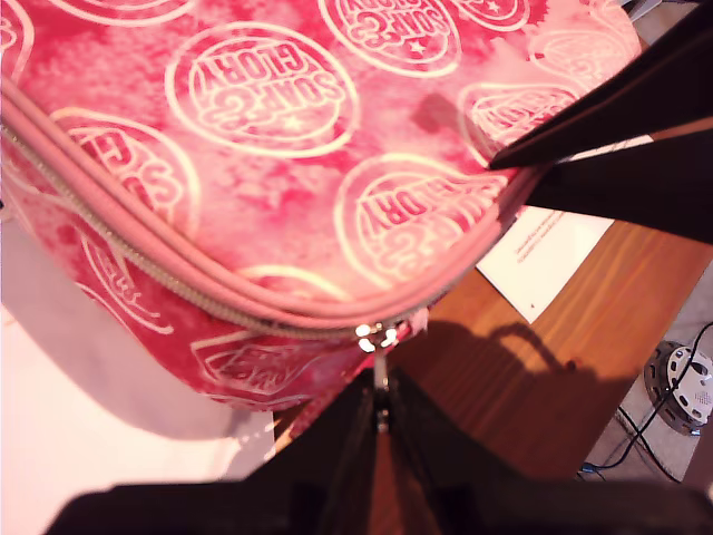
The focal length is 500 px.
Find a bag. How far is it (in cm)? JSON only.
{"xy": [253, 175], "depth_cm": 13.7}
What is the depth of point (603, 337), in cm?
30.2
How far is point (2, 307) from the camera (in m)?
0.197
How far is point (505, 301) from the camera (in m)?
0.287
